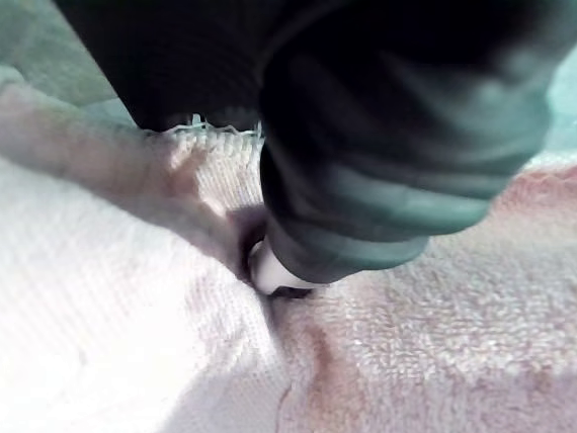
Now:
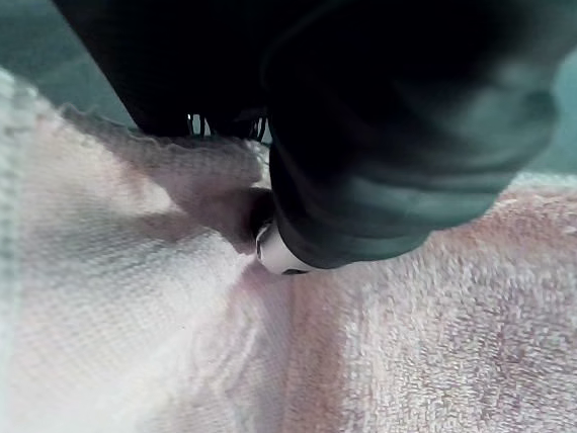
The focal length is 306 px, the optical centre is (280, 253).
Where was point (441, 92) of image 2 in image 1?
on the gripper
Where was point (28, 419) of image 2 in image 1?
out of view
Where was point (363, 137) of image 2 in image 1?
on the gripper
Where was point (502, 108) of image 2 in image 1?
on the gripper
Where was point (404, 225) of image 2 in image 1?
on the gripper
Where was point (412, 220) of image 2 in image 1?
on the gripper
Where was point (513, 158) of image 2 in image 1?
on the gripper
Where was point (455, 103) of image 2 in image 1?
on the gripper
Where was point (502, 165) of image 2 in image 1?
on the gripper
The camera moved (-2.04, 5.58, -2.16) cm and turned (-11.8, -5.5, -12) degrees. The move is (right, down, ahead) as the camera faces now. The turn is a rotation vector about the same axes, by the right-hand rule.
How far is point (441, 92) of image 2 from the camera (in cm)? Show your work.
In image 1: it moves with the camera, so can't triangulate
Estimated depth ≈ 4.6 cm
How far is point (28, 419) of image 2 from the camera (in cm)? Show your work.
In image 1: out of view, so can't triangulate
Estimated depth ≈ 12.6 cm
